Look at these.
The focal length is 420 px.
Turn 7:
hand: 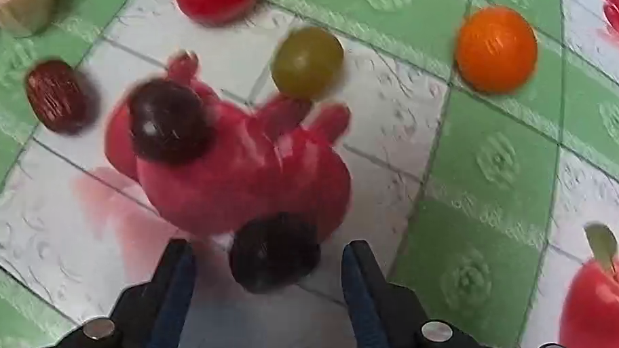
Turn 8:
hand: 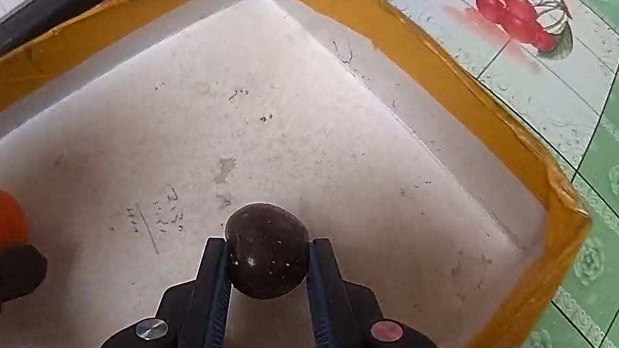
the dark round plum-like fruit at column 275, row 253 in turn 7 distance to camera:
4.3 inches
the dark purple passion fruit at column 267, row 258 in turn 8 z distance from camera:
4.3 inches
